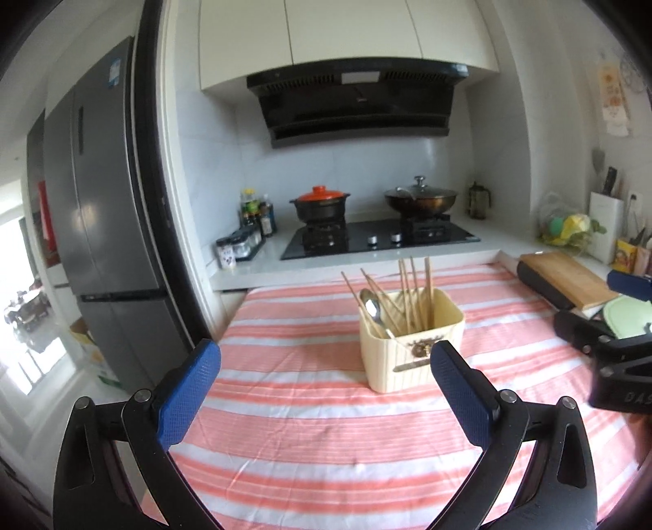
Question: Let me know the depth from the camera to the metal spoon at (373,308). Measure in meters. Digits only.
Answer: 0.425

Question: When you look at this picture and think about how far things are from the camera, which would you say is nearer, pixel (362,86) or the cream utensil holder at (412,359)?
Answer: cream utensil holder at (412,359)

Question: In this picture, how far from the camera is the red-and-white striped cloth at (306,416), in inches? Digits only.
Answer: 14.0

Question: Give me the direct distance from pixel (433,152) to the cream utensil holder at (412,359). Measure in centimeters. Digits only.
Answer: 116.1

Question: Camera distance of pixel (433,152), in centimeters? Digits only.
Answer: 112.3

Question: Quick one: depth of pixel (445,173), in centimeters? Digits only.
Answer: 115.7

